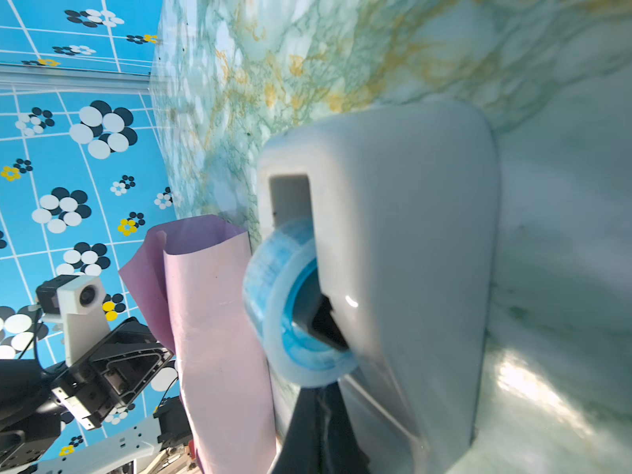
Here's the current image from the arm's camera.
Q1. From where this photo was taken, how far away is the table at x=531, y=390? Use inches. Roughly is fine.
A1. Somewhere near 3 inches.

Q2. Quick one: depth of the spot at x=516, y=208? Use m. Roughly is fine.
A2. I'd estimate 0.07 meters.

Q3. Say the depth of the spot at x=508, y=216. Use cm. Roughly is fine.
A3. The camera is 7 centimeters from the spot at x=508, y=216.

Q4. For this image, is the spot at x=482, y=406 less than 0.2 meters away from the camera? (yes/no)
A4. yes

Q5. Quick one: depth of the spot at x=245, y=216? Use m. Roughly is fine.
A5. About 0.25 meters from the camera.

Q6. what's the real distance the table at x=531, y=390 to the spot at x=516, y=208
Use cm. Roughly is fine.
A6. ~5 centimeters

